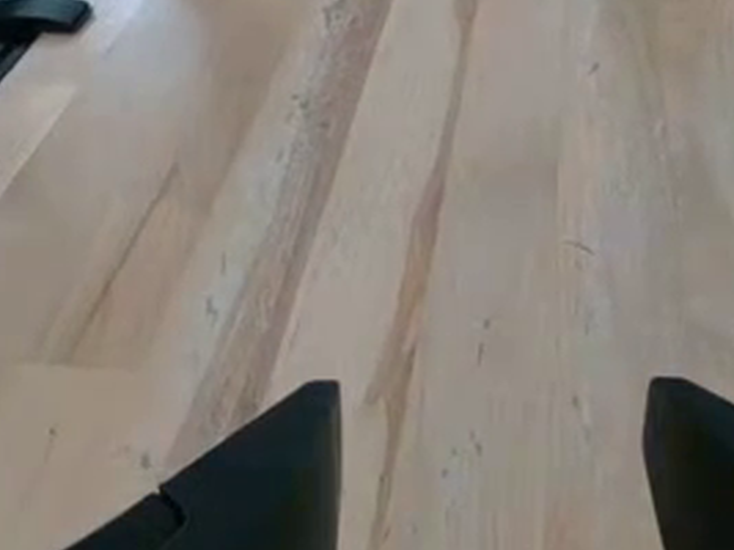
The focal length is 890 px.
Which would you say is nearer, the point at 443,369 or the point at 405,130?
the point at 443,369

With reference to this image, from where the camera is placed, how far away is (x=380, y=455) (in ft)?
0.917

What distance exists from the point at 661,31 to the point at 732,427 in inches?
15.96

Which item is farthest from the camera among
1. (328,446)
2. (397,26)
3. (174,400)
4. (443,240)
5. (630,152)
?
(397,26)

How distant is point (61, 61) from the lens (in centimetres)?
46.3

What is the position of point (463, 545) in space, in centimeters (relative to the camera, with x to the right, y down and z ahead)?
(2.8, 7.8, 25.5)

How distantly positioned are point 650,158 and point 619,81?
60 millimetres

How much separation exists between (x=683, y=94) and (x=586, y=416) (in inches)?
7.72

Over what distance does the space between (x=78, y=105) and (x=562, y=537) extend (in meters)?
0.308

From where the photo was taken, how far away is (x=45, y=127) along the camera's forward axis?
42.2 cm

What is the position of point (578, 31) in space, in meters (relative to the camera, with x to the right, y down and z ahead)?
(0.110, -0.126, 0.455)

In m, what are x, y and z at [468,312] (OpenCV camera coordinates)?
(0.037, 0.013, 0.320)

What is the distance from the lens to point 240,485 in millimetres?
76

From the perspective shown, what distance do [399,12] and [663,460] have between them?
16.34 inches

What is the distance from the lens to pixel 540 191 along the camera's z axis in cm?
36.7

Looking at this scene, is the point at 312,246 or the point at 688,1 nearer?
the point at 312,246

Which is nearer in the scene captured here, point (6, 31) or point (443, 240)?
point (443, 240)

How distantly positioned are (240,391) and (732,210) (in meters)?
0.206

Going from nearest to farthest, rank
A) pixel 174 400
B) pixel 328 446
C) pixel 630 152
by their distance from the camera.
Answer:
pixel 328 446 → pixel 174 400 → pixel 630 152

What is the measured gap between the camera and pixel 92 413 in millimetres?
299

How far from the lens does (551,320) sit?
31.5 cm

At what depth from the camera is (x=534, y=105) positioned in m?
0.411

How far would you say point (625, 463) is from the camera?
27.2cm
